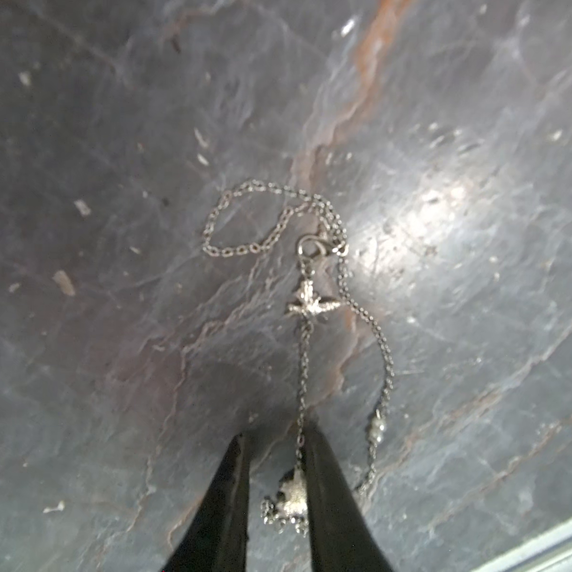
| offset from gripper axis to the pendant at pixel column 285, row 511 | right: 0.3 cm, down: 2.2 cm |
